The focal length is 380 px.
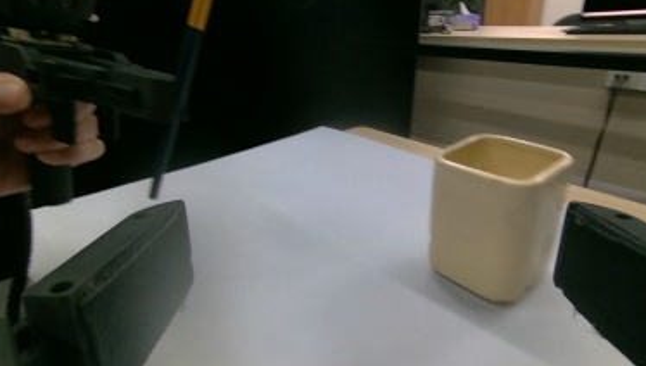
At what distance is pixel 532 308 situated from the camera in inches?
11.24

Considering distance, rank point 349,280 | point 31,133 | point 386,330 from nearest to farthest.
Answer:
point 31,133
point 386,330
point 349,280

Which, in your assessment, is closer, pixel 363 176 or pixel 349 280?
pixel 349 280

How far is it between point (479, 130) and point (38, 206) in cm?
162.8

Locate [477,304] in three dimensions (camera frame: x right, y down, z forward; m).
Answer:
(0.124, 0.097, 0.293)

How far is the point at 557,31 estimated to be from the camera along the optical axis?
1482mm

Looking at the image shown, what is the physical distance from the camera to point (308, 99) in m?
1.21

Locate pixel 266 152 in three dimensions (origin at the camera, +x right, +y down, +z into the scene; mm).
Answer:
(-94, -51, 643)

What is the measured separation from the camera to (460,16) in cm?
181.5

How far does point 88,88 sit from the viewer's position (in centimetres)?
20.7

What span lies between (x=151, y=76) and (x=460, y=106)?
1.63 m

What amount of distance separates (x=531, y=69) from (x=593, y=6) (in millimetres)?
379

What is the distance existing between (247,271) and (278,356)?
0.10 meters

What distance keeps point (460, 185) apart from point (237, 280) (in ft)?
0.69

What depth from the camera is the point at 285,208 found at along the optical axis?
1.507ft

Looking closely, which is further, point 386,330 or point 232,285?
point 232,285

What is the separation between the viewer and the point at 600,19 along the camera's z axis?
1.42 m

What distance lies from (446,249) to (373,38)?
1.14m

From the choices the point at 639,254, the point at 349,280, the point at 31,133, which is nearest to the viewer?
the point at 639,254

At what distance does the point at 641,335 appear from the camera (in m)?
0.06

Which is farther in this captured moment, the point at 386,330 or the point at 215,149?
the point at 215,149

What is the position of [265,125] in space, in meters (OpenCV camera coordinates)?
(-0.172, -0.174, 1.138)

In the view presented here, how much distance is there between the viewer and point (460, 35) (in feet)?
5.03
